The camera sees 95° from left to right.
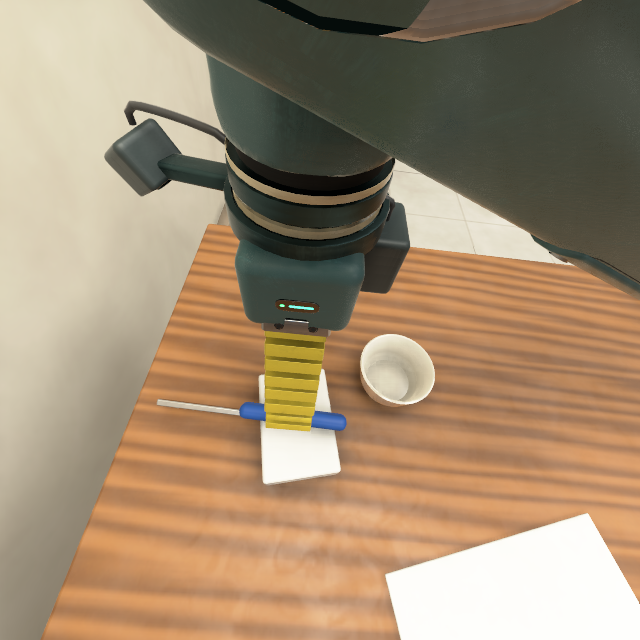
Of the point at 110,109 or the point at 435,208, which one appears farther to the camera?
the point at 435,208

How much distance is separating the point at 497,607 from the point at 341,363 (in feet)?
1.024

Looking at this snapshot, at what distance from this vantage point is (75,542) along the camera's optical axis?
72.7 cm

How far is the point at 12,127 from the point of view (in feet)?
1.585

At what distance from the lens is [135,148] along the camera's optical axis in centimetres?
12.6

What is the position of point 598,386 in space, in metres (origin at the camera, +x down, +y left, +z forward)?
(0.105, -0.442, 0.464)

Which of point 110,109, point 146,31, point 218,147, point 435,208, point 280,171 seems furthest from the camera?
point 435,208

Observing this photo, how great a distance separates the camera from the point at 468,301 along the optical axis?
534mm

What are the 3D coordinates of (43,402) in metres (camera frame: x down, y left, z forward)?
(0.168, 0.562, 0.595)

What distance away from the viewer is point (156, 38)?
2.790 feet

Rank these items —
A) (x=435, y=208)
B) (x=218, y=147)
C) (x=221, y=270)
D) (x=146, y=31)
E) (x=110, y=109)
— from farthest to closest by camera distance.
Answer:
(x=435, y=208) > (x=218, y=147) > (x=146, y=31) > (x=110, y=109) > (x=221, y=270)

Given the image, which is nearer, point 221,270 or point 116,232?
point 221,270

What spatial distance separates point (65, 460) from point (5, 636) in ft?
1.009

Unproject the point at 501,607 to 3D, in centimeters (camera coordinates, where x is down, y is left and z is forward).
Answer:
(30.1, -19.0, 30.7)

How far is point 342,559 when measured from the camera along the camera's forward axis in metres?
0.318

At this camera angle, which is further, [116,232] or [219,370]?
[116,232]

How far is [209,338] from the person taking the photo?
0.445 metres

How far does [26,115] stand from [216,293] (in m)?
0.452

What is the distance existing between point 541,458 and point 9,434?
873 mm

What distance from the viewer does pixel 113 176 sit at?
731mm

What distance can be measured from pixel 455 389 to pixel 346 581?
277mm

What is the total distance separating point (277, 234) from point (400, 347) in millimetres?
352

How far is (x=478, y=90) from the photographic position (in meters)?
0.022
